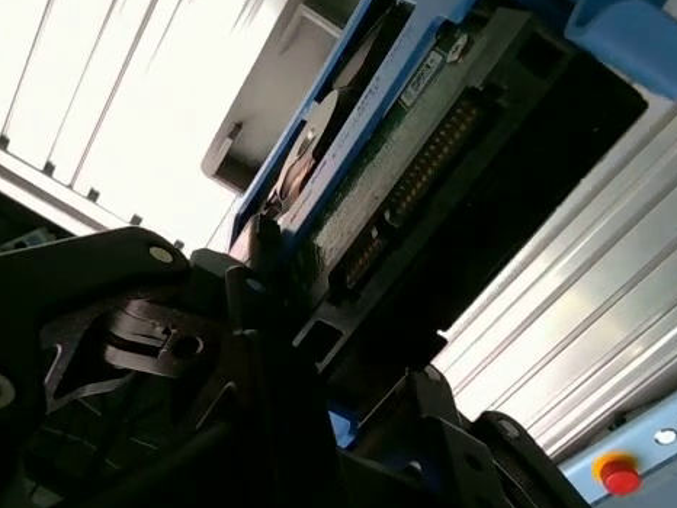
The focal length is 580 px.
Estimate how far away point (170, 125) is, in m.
0.434
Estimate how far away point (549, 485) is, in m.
0.111
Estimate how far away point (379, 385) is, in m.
0.129
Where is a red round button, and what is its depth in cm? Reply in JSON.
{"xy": [619, 476], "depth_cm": 48.5}
